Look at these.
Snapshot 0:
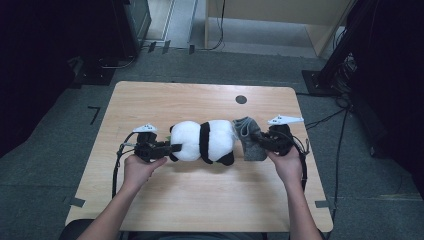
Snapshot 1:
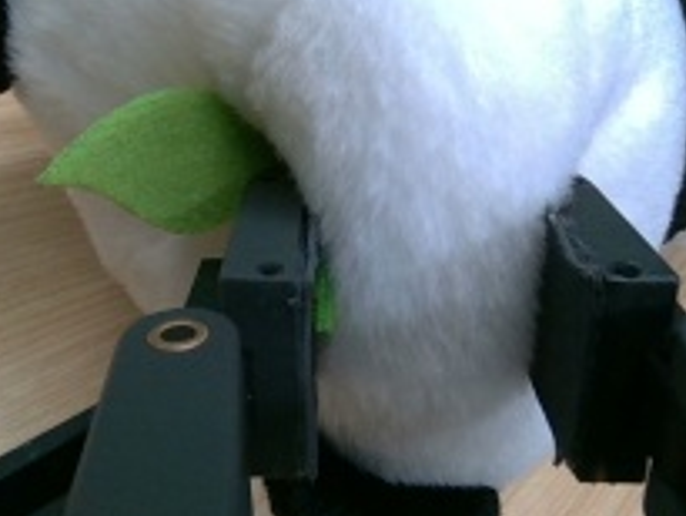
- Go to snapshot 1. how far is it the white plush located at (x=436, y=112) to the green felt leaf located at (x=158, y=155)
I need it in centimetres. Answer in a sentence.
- It's about 3.8cm.
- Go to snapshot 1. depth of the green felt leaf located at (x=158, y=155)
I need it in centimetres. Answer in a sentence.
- I'd estimate 9.7cm.
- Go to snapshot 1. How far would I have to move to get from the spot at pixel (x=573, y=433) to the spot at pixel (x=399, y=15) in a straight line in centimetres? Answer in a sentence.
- It comes to 5.1cm.
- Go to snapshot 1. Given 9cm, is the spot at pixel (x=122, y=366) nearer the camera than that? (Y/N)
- Y.
